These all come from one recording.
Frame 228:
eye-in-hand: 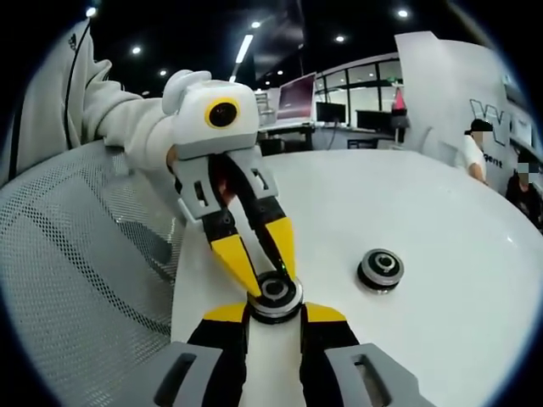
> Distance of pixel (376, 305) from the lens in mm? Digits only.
117
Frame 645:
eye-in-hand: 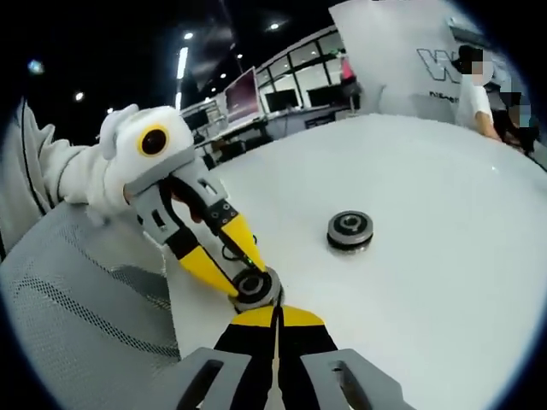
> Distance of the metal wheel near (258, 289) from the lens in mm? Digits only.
121
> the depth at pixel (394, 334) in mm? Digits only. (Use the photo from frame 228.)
90
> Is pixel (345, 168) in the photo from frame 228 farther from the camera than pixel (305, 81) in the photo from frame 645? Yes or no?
No
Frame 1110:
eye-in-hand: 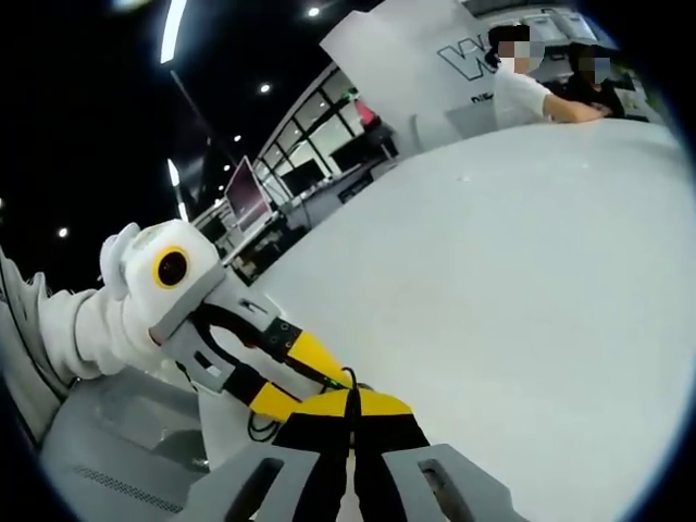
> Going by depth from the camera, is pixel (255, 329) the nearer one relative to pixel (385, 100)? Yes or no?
Yes
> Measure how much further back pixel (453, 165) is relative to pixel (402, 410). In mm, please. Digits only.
442
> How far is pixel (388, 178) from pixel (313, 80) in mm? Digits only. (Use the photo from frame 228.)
533
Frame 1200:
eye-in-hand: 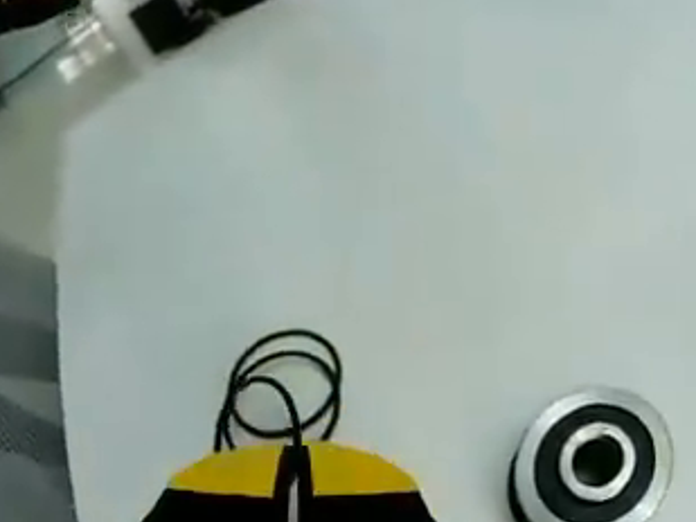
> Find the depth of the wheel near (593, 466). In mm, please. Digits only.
99
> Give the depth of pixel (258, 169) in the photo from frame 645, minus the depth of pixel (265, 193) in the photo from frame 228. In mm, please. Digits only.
275
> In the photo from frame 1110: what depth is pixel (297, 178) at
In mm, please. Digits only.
2509
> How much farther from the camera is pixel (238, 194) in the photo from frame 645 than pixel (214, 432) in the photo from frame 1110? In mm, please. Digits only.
146
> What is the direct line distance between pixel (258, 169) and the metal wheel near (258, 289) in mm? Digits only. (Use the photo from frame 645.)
342
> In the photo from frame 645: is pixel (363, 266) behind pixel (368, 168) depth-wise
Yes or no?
No
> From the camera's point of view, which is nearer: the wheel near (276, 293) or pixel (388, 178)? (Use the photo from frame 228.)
wheel near (276, 293)
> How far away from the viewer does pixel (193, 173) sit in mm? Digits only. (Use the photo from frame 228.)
138
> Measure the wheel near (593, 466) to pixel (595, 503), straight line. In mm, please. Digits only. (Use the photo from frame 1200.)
10
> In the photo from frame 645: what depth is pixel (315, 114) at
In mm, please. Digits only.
1912
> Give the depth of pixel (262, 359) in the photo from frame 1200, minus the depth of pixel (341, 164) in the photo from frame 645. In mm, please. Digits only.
-136
